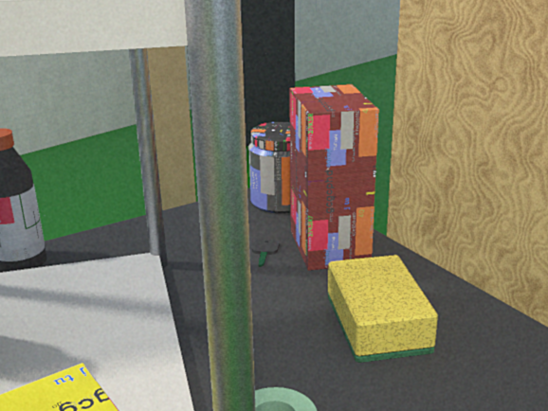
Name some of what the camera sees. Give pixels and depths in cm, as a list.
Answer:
- jar (270, 167): 80.1 cm
- sponge (381, 309): 56.5 cm
- key (264, 249): 73.9 cm

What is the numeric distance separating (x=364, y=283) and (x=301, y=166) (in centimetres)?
14.9

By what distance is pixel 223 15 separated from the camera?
203mm

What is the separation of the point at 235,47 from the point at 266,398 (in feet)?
1.13

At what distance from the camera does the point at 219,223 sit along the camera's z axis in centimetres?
23.0

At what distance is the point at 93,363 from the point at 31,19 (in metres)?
0.40

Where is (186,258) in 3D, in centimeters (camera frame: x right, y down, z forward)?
(-9.2, 5.6, 73.3)

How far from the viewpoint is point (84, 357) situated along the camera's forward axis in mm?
555

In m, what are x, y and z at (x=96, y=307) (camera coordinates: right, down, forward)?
(-0.158, 0.091, 0.621)

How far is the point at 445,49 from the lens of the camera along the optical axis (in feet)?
2.95

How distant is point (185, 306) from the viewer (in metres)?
0.65

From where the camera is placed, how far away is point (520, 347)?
1.895 feet

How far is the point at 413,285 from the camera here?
1.961 feet

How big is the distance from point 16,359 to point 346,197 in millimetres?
327

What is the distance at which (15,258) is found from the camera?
70.3 cm
